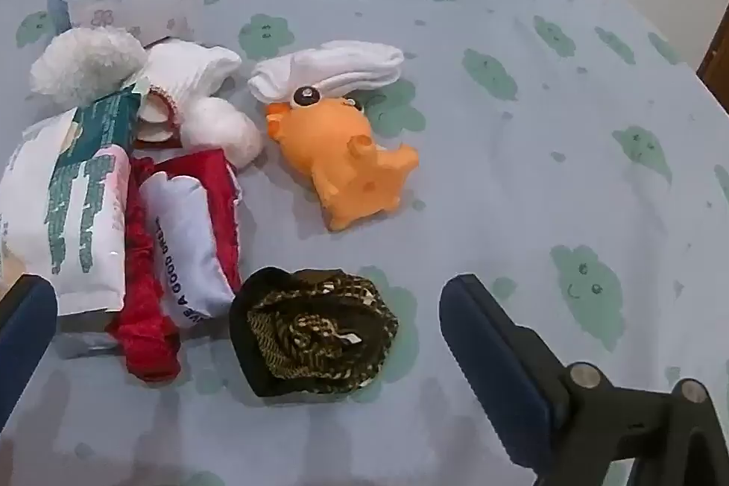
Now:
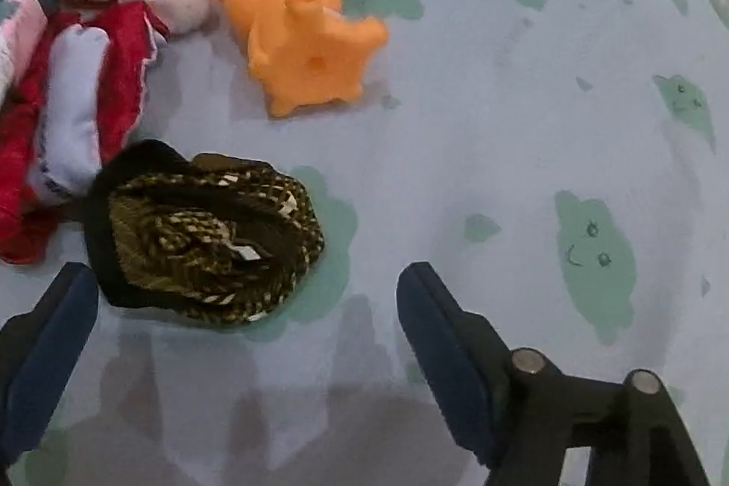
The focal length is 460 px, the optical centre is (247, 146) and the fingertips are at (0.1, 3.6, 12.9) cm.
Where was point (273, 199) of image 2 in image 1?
[356, 296]
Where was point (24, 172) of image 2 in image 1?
[158, 305]
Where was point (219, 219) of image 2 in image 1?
[324, 318]
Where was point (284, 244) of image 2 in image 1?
[374, 327]
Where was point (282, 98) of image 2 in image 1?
[342, 216]
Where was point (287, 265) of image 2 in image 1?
[379, 342]
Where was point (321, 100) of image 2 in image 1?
[370, 213]
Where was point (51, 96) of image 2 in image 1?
[171, 241]
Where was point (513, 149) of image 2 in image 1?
[515, 222]
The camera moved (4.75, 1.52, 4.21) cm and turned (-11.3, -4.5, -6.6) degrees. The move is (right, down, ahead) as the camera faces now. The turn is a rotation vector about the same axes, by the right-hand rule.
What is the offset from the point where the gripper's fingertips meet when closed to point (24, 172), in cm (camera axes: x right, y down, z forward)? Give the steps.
Same point in image 1: (158, 305)
Lens distortion: too large to triangulate
Depth by eye ≈ 13.8 cm
Right of the camera ≈ -7.3 cm
Down from the camera ≈ 0.8 cm
From the fingertips = (right, down, depth) − fingertips = (-7.3, 0.8, 13.8) − (0.1, 3.6, 12.9) = (-7.4, -2.8, 0.9) cm
Between the fingers? no
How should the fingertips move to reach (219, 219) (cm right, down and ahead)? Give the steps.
Same point in image 1: (324, 318)
Lens distortion: small
Without the rotation = (324, 318) rotated by (11.3, 4.5, 6.6) degrees = (342, 232)
Parallax in x = 342 − 219 = 123 px
Pixels from centre = 342 − 247 = 95 px
Depth = (focal length × move right − pixels from centre × move ahead) ÷ parallax = (460 × 4.75 − 95 × 4.21) ÷ 123 = (2185 − 399.95) ÷ 123 = 1785.05 ÷ 123 = 14.5 cm
Right of the camera = (x − centre x) × depth ÷ focal length = (219 − 247) × 14.5 ÷ 460 = -0.9 cm
Down from the camera = (y − centre y) × depth ÷ focal length = (219 − 146) × 14.5 ÷ 460 = 2.3 cm
From the fingertips = (right, down, depth) − fingertips = (-0.9, 2.3, 14.5) − (0.1, 3.6, 12.9) = (-1.0, -1.3, 1.6) cm
Between the fingers? no
